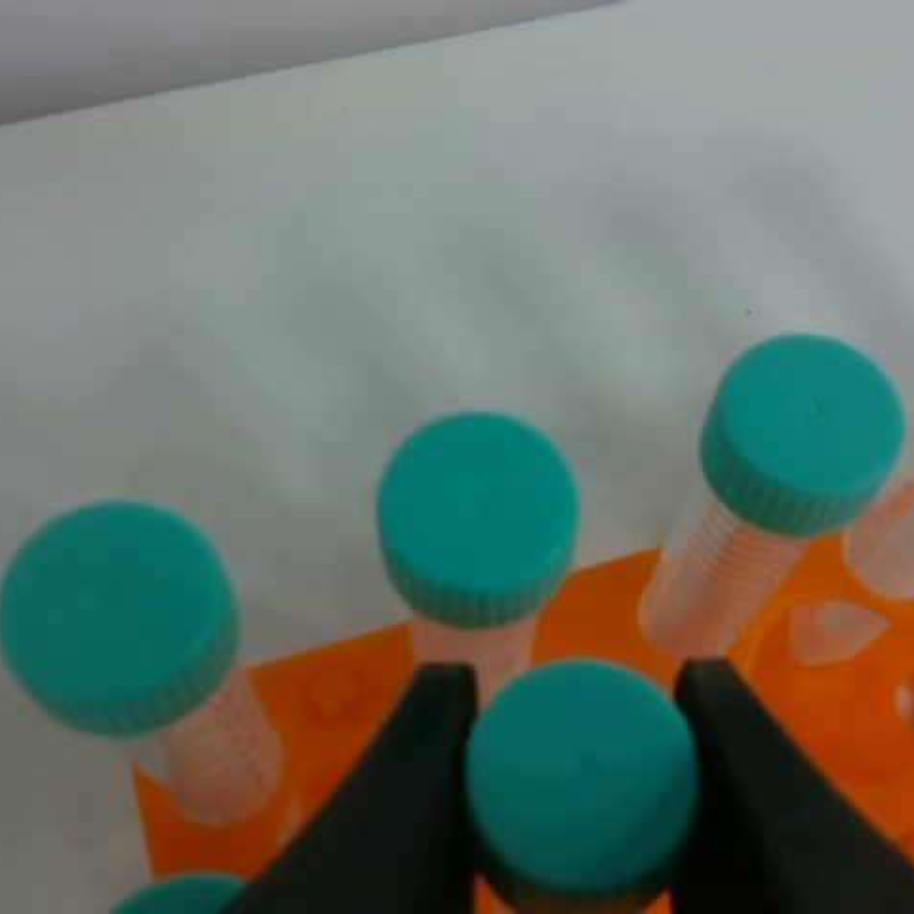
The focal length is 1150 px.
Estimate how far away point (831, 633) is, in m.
0.193
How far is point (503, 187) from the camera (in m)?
0.291
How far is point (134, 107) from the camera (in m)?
0.286
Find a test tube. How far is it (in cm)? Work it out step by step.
Pixel: (583, 777)
Edges: (465, 786), (697, 786)
Apparent size = 697 - 465 = 232 px
Physical size ≈ 1.9 cm
Depth = focal length * physical size / apparent size = 1150 * 1.9 / 232 = 9.4 cm
